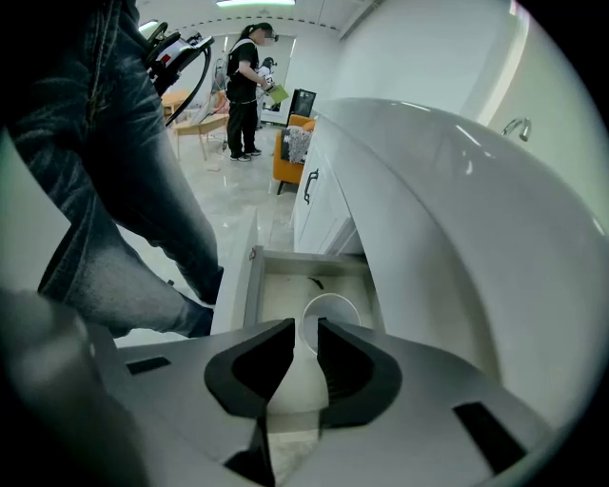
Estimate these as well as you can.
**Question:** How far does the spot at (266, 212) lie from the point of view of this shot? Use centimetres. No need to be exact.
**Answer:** around 110 cm

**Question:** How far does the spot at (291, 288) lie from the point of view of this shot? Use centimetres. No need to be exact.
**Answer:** around 26 cm

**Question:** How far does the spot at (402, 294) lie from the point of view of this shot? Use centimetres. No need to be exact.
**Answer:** around 10 cm

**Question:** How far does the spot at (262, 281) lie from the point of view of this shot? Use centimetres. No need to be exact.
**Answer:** around 20 cm

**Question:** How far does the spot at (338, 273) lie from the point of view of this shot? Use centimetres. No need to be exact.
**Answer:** around 27 cm

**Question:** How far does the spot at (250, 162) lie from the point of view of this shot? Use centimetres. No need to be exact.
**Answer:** around 153 cm

